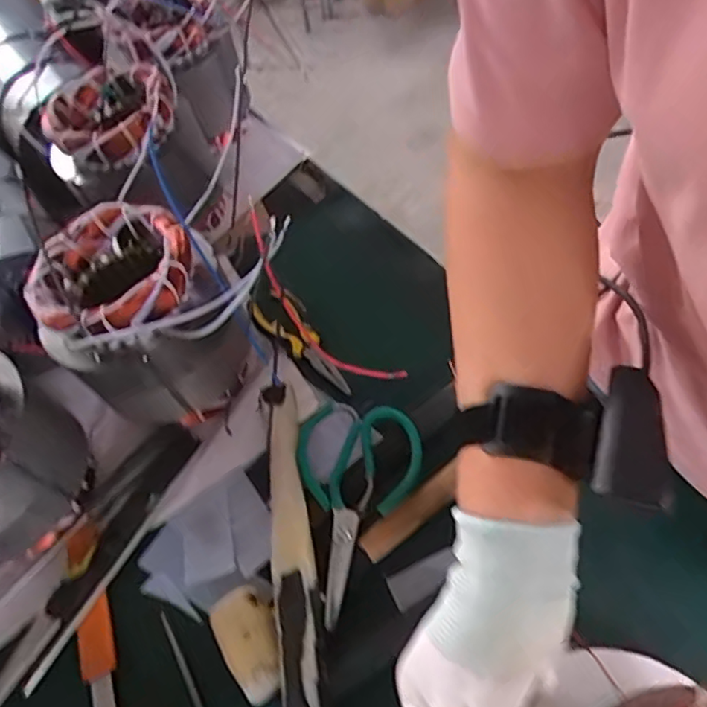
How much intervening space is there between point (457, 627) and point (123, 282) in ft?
1.31

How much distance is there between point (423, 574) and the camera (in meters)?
0.49

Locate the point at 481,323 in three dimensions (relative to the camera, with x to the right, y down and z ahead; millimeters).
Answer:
(68, -16, 307)

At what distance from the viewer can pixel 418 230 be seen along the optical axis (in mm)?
1829

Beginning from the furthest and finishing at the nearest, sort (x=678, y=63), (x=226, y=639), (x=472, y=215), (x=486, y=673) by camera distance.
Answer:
(x=226, y=639)
(x=472, y=215)
(x=486, y=673)
(x=678, y=63)

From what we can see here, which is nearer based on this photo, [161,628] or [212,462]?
[161,628]

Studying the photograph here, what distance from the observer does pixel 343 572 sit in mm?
467

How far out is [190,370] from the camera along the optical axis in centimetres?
51.2

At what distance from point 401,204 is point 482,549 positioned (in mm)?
1601

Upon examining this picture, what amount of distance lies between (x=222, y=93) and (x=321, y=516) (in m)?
0.56

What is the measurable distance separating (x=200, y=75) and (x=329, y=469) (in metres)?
0.49

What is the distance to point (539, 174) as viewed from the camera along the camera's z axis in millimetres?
279

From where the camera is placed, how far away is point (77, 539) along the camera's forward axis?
0.52m

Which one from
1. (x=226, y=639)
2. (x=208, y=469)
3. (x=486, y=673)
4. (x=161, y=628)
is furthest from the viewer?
(x=208, y=469)

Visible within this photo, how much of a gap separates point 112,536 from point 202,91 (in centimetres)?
51.5

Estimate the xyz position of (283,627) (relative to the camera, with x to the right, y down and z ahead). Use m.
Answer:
(-0.050, 0.196, 0.430)

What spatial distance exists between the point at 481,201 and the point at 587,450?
134 mm

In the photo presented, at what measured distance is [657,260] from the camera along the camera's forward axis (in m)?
0.32

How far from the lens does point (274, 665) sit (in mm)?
432

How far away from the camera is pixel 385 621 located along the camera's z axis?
18.27 inches

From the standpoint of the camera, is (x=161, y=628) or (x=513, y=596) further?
(x=161, y=628)

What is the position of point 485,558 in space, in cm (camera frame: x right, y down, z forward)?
(6.2, 9.5, 27.5)

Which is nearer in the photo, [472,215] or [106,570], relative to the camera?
[472,215]
